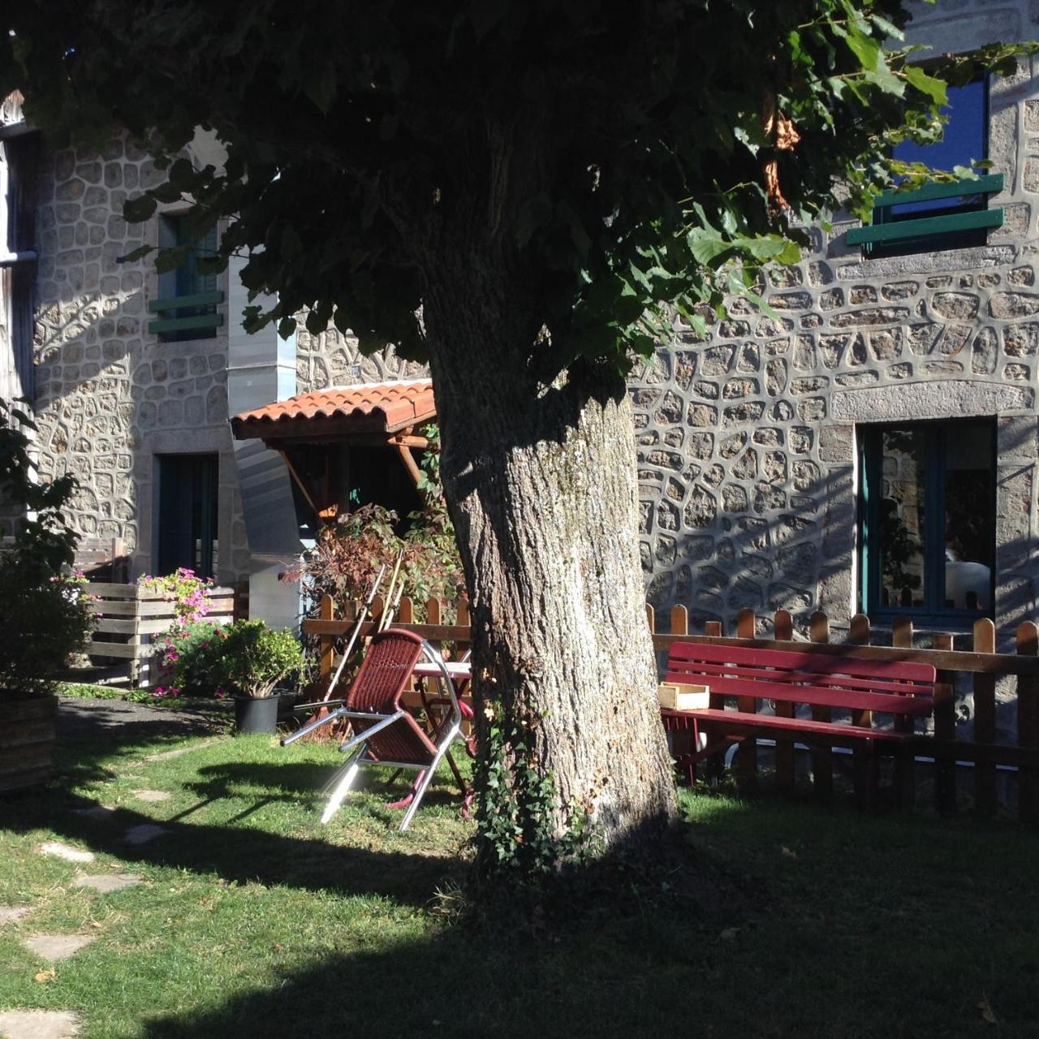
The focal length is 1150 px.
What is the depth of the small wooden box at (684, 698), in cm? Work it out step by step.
Endpoints: (658, 695), (710, 699)
Physical size ≈ 29.6 cm
Size in pixels = √((710 − 658)² + (699 − 695)²) = 52 px
Distance = focal length × physical size / size in pixels = 1150 × 29.6 / 52 = 654.6 cm
